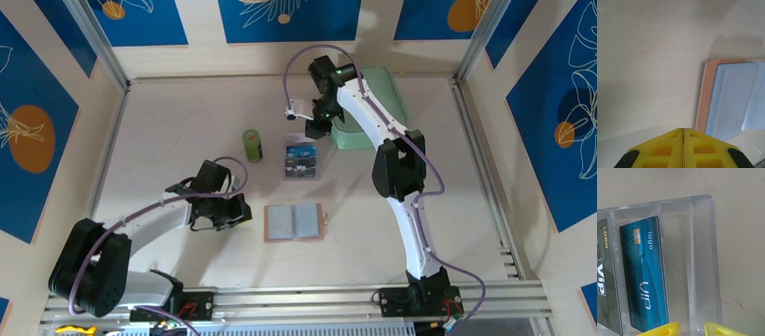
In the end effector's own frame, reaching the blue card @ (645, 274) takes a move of 3 cm to the left, 0 cm up and 5 cm forward.
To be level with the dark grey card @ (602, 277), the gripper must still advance 6 cm.
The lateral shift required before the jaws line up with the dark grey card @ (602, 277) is 7 cm to the left.
